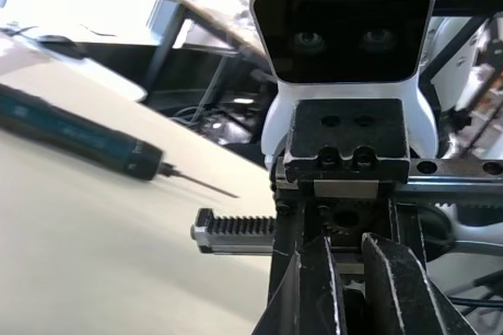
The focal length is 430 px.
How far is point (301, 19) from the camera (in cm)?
10.1
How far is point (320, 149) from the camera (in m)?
0.117
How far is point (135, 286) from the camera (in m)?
0.317
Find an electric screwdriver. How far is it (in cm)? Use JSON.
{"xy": [68, 129], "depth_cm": 39.6}
